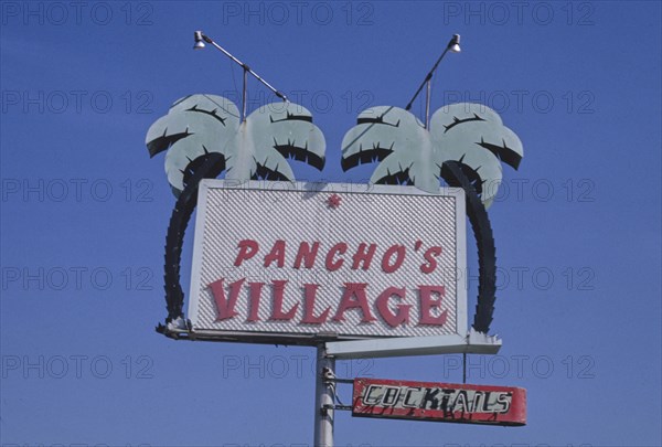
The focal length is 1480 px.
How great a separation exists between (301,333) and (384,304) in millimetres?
1453

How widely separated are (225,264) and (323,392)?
267 cm

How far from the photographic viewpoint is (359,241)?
24.6 metres

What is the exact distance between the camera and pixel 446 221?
24.8 meters

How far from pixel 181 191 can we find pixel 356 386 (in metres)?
4.51

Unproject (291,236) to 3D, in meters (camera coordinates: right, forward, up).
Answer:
(-0.65, 24.56, -0.22)

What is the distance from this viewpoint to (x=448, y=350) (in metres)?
23.9

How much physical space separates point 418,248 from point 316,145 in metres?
2.50

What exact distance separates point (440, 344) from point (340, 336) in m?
1.64

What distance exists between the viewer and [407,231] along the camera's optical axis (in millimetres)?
24719

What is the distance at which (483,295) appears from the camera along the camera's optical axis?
2427 cm

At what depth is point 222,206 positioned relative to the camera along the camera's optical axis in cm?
2469

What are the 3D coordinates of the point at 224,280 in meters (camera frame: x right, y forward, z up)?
(-1.75, 24.25, -0.94)

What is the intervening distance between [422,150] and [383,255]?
6.60 ft

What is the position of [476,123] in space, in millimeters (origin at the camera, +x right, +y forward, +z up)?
(2517, 25594, 1742)

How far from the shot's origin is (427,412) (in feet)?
76.1

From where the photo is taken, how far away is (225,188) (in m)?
24.8

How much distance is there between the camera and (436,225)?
81.3 feet
